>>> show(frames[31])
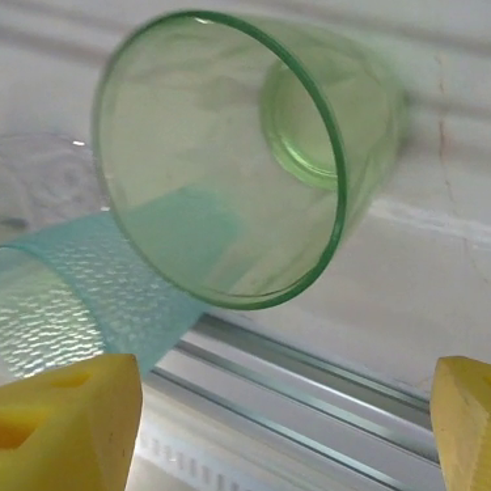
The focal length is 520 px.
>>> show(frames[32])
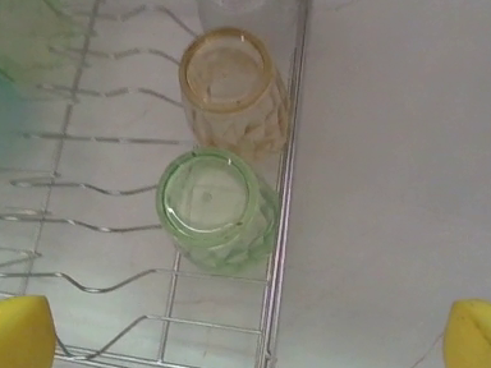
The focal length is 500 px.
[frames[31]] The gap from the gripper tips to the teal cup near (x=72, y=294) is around 12.7 centimeters.
